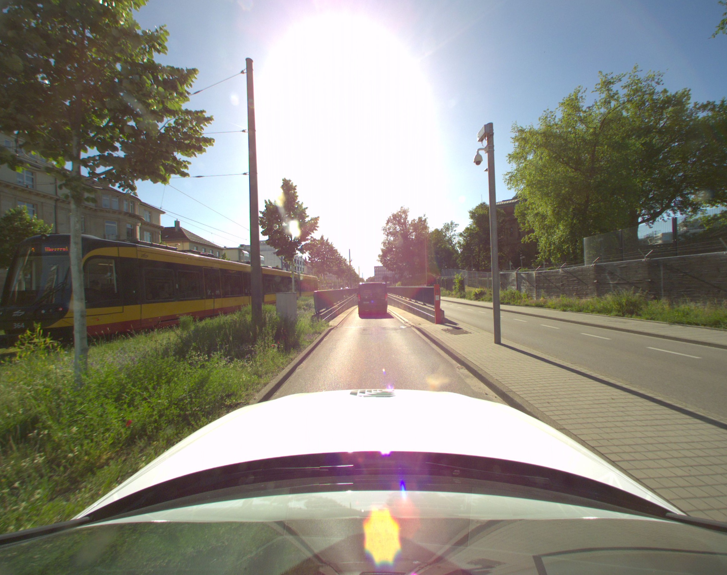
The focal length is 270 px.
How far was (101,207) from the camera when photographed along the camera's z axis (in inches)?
147

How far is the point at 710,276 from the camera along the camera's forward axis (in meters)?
9.10

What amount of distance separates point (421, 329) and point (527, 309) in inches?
358

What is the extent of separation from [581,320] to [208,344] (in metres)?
12.8

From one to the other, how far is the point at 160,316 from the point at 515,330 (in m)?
13.0

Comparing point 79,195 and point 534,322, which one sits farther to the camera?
point 534,322

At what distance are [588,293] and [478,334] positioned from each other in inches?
415

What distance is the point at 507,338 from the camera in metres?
7.06

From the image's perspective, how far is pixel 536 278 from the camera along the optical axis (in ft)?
60.8

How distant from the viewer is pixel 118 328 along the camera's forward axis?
8707 mm

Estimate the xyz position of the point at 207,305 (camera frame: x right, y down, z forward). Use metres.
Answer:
(-7.98, 0.96, 13.52)

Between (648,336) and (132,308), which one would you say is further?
(132,308)

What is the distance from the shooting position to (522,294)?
19.8 metres

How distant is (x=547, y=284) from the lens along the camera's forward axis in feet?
57.2

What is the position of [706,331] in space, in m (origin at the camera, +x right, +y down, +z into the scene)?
(9.47, 1.26, 7.62)

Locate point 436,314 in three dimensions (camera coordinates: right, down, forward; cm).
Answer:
(279, 117, 1124)

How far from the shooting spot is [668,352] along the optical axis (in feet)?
19.5

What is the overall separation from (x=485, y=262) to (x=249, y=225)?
50.0 m

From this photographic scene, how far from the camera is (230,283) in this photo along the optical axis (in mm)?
16403

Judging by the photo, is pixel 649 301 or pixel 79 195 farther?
pixel 649 301

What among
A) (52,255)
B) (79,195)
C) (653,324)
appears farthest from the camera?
(653,324)

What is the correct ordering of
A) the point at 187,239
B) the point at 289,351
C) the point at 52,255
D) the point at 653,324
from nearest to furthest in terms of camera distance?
the point at 289,351 → the point at 52,255 → the point at 653,324 → the point at 187,239

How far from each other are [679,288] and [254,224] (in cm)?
1571
